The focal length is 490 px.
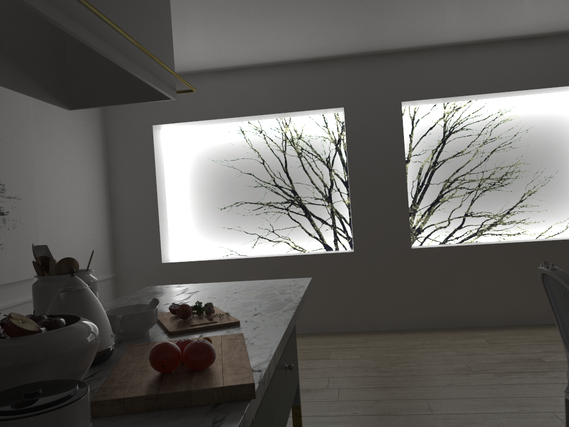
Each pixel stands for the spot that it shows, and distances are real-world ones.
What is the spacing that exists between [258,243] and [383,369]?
1958 millimetres

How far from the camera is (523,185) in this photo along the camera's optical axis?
4.49 meters

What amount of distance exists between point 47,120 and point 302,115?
2.12 metres

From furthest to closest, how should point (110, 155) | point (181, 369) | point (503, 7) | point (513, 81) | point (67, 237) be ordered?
1. point (110, 155)
2. point (513, 81)
3. point (67, 237)
4. point (503, 7)
5. point (181, 369)

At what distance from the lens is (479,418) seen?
2.40 metres

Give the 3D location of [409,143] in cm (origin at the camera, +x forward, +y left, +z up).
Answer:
(462, -117, 66)

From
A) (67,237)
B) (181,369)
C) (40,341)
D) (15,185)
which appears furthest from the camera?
(67,237)

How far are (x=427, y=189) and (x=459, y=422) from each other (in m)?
2.59

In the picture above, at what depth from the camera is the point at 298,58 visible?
13.8 ft

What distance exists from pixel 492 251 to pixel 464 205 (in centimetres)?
58

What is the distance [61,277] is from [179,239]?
356cm

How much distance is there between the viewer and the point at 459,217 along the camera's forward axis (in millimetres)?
4565

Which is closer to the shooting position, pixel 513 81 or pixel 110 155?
pixel 513 81

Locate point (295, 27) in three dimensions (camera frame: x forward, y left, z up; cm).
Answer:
(350, -8, 132)

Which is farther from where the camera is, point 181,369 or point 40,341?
point 181,369

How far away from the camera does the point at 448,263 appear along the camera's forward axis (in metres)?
4.18

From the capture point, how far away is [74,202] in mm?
3944

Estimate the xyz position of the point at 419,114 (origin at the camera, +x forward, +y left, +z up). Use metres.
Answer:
(4.60, -1.26, 0.93)

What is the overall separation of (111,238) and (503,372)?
338 cm

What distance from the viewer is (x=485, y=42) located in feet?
13.5

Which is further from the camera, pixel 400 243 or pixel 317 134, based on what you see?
pixel 317 134

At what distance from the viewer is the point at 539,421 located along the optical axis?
232 cm

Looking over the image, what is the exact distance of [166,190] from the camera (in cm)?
491
